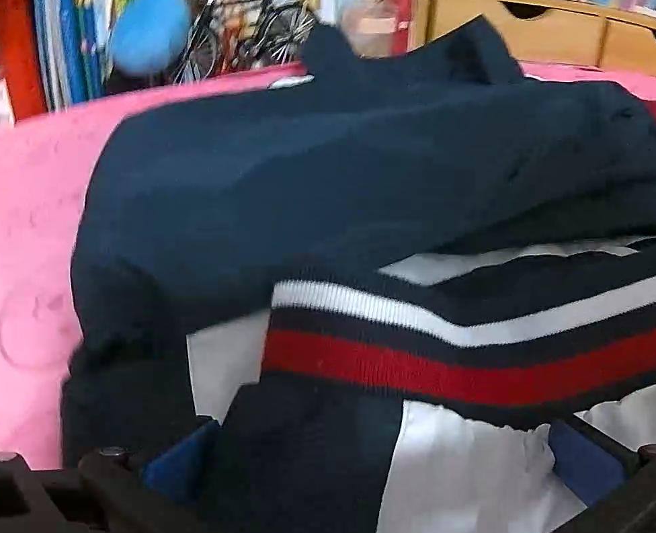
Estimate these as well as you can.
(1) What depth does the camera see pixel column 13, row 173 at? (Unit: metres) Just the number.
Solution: 0.31
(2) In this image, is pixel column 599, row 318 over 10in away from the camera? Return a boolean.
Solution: false
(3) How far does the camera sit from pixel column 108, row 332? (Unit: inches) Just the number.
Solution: 7
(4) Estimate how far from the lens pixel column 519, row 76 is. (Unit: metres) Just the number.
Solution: 0.37
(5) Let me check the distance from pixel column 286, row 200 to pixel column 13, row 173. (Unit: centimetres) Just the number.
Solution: 23
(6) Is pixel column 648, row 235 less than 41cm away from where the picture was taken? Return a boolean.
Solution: true
